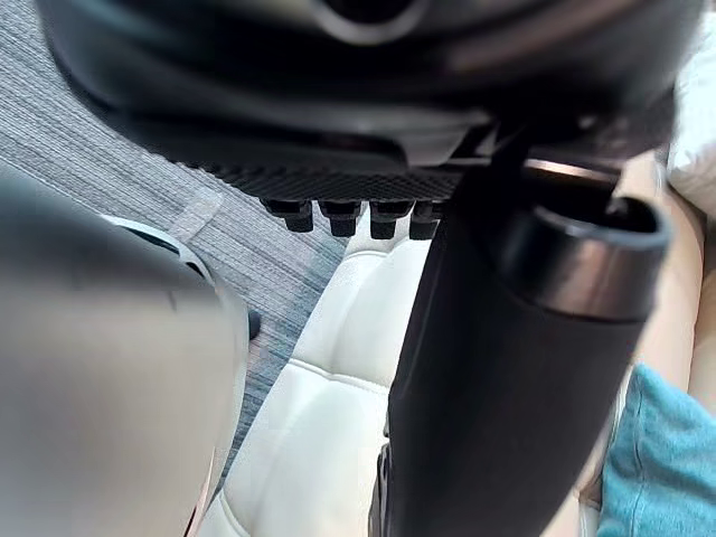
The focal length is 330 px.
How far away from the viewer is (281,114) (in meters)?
0.044

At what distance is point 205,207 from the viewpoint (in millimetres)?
585

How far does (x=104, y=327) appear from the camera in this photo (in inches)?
4.90

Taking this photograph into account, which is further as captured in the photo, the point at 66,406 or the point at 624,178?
the point at 624,178

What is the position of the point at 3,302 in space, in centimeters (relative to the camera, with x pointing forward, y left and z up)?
(10.0, 11.3, -0.4)

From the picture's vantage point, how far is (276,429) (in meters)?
0.458

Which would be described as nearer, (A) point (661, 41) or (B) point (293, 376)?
(A) point (661, 41)

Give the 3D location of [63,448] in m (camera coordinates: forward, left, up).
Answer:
(0.107, 0.101, -0.052)

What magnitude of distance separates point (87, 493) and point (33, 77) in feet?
2.233

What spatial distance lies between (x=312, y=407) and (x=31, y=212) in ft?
1.151

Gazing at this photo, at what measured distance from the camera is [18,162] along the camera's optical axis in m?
0.471

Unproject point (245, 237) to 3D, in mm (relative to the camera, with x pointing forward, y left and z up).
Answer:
(614, 233, 92)

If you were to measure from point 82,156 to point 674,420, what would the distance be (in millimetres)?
867

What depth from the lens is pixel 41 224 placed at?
0.118 meters

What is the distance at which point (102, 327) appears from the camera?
0.123 meters

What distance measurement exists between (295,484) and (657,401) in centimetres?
41.7

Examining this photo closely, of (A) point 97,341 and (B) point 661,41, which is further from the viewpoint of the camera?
(A) point 97,341

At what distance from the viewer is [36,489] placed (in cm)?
9.9

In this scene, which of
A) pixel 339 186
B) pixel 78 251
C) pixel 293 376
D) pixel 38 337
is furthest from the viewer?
pixel 293 376

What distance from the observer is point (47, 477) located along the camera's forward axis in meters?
0.102

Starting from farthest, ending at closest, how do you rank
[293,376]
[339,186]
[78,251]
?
[293,376]
[78,251]
[339,186]

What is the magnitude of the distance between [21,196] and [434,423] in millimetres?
159

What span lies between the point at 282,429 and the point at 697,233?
2.727 ft
